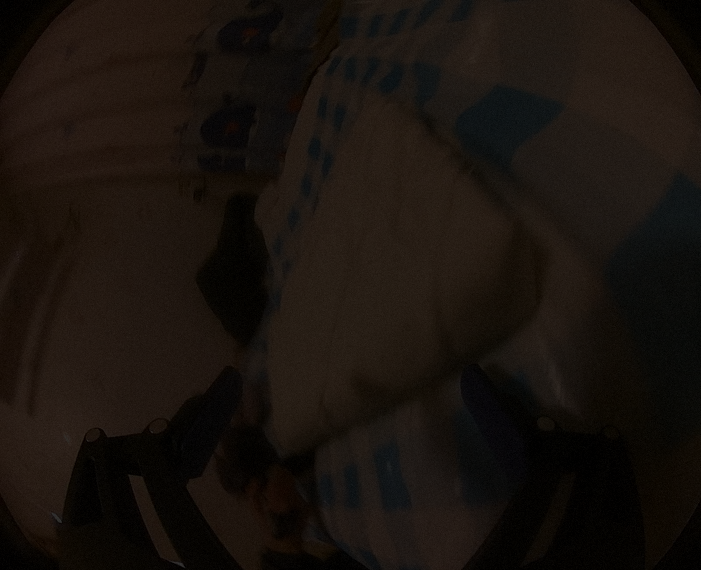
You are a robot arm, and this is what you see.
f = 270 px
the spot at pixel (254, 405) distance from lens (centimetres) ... 63.1
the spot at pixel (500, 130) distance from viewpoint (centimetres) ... 9.8
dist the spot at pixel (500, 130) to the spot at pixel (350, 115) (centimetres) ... 39.1
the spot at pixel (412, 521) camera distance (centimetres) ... 13.4
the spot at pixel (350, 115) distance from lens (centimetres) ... 40.0
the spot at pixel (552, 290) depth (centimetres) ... 8.0
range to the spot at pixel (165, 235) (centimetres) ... 123.1
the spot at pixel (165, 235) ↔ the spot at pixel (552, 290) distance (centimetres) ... 163.6
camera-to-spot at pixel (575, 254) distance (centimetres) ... 6.9
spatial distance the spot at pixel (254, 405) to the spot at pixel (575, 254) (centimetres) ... 71.7
